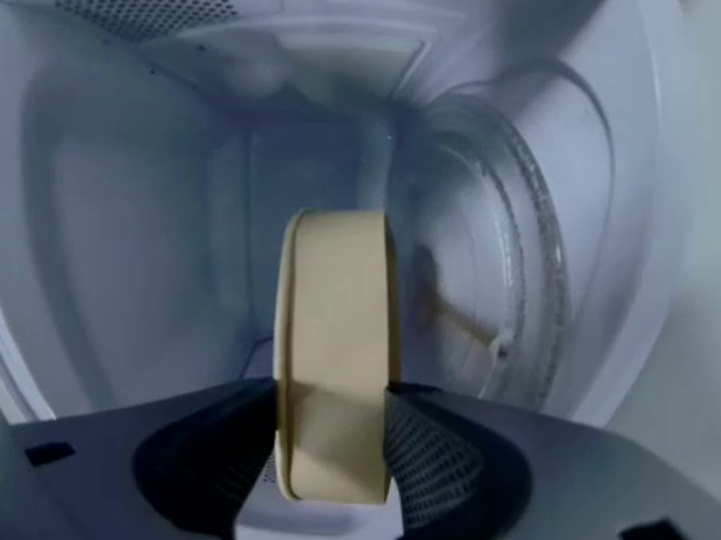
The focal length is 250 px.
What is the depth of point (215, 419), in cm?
6.1
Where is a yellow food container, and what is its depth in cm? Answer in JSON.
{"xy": [334, 355], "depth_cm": 9.9}
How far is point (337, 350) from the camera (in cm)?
9.9
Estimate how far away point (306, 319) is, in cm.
10.2
